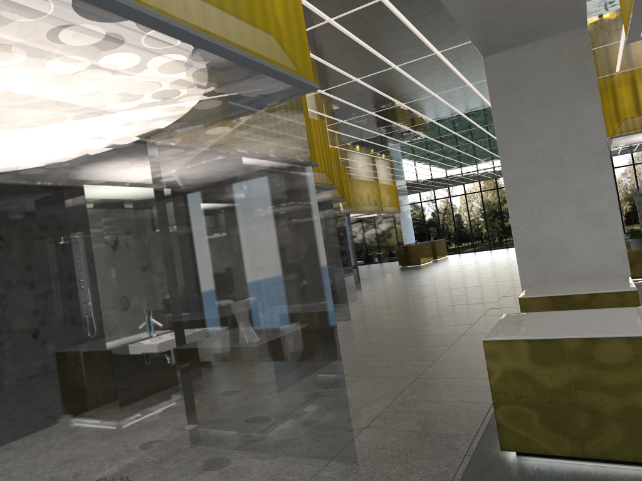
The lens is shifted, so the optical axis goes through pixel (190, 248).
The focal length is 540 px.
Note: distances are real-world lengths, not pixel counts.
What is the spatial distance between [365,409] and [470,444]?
171cm

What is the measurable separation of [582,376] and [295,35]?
13.3ft

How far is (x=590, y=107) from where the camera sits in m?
9.25

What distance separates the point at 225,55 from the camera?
4290 millimetres

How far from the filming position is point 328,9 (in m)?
8.36

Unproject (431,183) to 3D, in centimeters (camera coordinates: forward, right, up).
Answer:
(4118, 1854, 499)

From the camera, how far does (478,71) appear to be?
12877 mm

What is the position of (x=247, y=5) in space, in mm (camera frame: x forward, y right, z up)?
(4626, 500, 2100)

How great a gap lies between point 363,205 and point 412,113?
1539 centimetres

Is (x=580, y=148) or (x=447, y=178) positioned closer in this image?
(x=580, y=148)

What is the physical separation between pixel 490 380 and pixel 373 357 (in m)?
5.34

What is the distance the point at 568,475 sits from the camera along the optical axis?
4.57 m

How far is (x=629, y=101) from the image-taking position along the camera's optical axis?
15.0 m

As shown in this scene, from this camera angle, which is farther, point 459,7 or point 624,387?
point 459,7

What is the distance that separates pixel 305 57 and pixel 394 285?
21620 mm

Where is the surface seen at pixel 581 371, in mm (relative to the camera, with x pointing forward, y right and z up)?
(4600, 3353, -1054)

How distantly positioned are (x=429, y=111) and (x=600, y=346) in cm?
1347

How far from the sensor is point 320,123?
603 inches

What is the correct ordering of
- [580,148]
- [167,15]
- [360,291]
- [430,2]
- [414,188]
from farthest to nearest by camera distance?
1. [414,188]
2. [360,291]
3. [580,148]
4. [430,2]
5. [167,15]

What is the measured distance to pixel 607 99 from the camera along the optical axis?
15.3m

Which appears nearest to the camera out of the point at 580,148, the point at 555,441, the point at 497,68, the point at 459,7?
the point at 555,441

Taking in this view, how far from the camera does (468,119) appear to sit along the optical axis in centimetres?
1862

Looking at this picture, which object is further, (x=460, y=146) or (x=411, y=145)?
(x=460, y=146)
